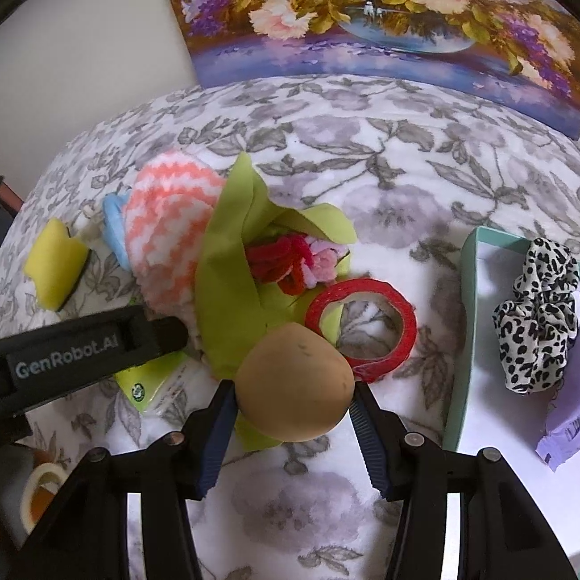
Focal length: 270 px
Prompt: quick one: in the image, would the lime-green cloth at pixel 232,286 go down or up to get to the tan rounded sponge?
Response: Down.

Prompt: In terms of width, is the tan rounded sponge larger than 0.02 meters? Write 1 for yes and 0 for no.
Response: 1

